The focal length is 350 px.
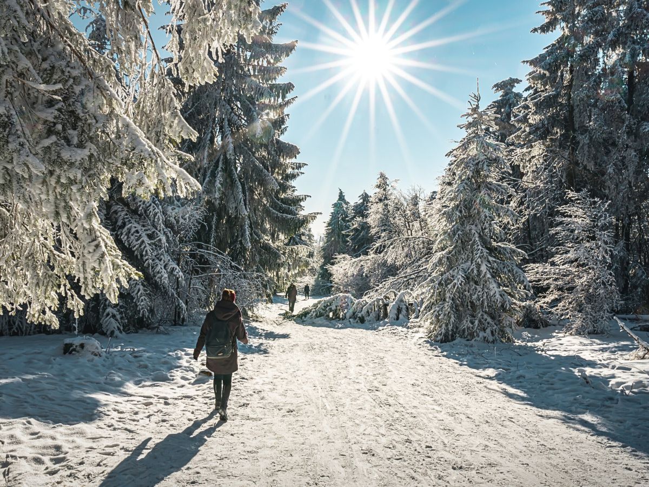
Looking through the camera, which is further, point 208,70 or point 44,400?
point 44,400

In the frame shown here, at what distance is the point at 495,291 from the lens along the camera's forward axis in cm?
996

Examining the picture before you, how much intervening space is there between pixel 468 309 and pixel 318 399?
21.5ft

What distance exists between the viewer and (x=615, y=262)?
1348cm

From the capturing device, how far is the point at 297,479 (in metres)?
3.45

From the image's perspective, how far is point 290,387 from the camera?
6633 millimetres

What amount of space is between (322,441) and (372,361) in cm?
467

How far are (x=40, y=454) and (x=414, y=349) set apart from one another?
8.70m

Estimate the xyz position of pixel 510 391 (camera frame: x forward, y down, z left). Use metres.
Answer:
(6.41, 2.67, -3.37)

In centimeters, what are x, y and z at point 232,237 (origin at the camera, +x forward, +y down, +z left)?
(1584, -25, 412)

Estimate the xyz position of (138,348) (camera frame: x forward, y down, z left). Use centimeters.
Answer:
(821, 244, 432)

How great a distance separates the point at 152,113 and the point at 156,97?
185 millimetres

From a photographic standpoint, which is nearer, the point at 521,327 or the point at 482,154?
the point at 482,154

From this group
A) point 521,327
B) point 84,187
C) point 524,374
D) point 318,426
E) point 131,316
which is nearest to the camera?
point 84,187

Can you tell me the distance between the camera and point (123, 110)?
3.57 meters

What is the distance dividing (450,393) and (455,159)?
24.9ft

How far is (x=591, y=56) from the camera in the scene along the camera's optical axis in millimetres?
14625

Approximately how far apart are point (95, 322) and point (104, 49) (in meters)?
7.48

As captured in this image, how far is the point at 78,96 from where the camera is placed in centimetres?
310

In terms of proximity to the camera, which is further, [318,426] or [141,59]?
[318,426]

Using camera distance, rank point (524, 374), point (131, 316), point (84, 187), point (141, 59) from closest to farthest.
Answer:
1. point (84, 187)
2. point (141, 59)
3. point (524, 374)
4. point (131, 316)

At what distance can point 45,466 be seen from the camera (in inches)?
139

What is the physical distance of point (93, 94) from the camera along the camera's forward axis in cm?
313
